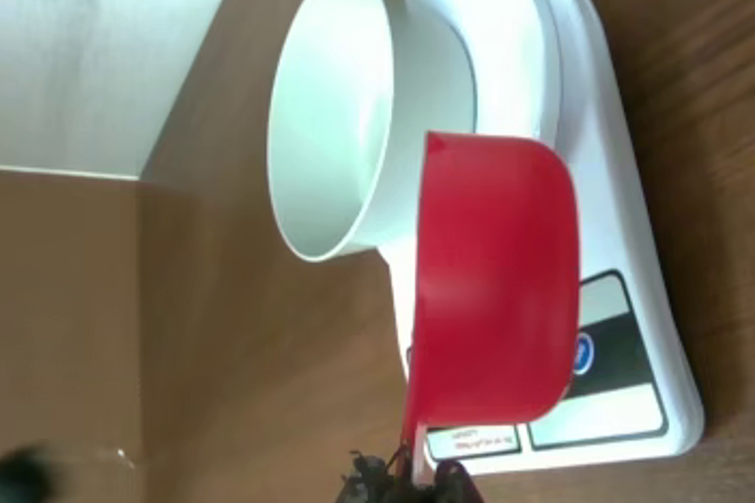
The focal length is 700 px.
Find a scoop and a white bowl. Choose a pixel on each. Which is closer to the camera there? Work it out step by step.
Scoop: at (497, 274), depth ≈ 10.9 cm
White bowl: at (345, 93), depth ≈ 34.2 cm
Comparison: 10.9 < 34.2
Answer: scoop
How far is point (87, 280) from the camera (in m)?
0.980
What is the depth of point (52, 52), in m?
0.769
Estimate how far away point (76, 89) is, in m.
0.835
